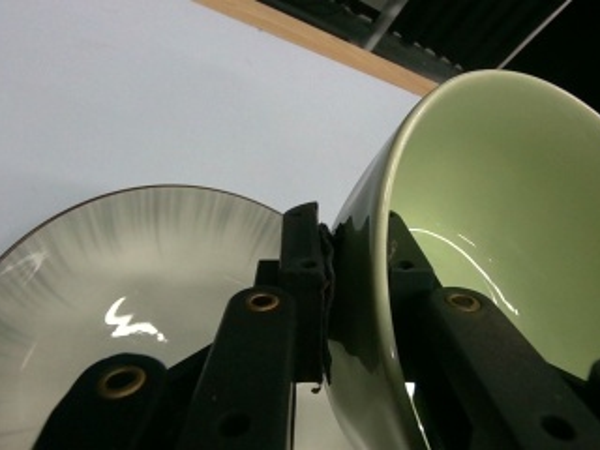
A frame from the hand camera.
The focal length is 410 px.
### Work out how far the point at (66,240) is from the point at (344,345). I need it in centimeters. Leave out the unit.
13.1

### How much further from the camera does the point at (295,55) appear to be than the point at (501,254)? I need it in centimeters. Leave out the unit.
20.6

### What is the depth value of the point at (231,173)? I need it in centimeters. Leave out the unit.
26.3

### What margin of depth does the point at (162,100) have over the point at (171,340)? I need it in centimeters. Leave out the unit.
8.6

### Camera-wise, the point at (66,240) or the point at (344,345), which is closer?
point at (344,345)

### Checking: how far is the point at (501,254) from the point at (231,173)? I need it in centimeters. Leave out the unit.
16.4

